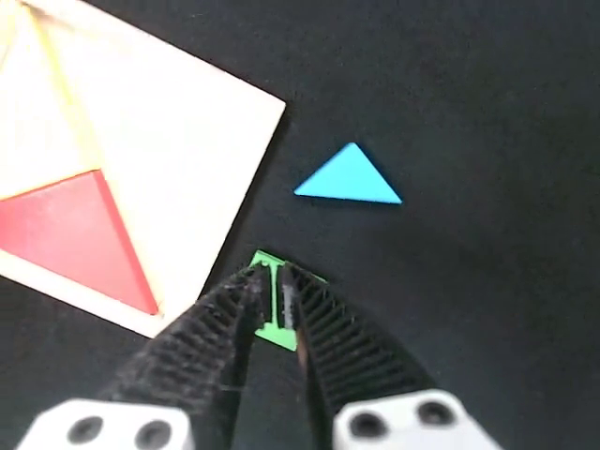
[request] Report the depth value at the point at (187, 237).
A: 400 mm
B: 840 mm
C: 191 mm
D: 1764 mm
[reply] C
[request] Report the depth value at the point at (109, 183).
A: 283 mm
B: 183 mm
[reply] B
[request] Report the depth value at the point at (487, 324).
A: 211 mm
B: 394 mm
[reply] A
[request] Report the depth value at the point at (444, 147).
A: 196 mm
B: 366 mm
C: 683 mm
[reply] A
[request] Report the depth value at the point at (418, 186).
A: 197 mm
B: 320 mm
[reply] A
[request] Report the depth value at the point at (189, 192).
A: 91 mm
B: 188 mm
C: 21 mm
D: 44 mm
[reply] B
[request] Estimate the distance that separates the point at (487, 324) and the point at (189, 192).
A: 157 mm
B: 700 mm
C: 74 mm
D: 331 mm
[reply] A
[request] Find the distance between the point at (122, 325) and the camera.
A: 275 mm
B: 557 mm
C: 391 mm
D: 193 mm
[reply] D
